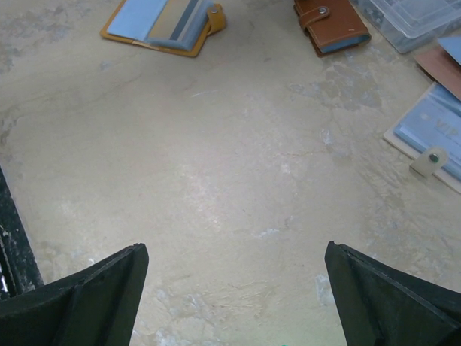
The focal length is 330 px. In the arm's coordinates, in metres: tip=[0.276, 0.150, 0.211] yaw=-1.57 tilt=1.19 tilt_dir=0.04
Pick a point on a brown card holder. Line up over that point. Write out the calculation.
Brown card holder: pixel (332, 24)
Going straight down, the gripper lands at: (255, 303)
Gap right in the image: about 0.111 m
Gap up in the image: about 0.337 m
Image right, in the arm's axes = (cos(yaw), sin(yaw)) = (cos(-1.57), sin(-1.57)) = (0.001, -1.000)
Image up, in the arm's axes = (-sin(yaw), cos(yaw)) = (1.000, 0.001)
Move = gap right * image right + gap up * image up = 0.111 * (0.001, -1.000) + 0.337 * (1.000, 0.001) = (0.337, -0.111) m
Goal = tip + move = (0.276, 0.150) + (0.337, -0.111) = (0.613, 0.039) m
Distance to move = sqrt(0.337^2 + (-0.111)^2) = 0.355 m
Lined up before moving (within 0.02 m)? 0.355 >= 0.02, so no
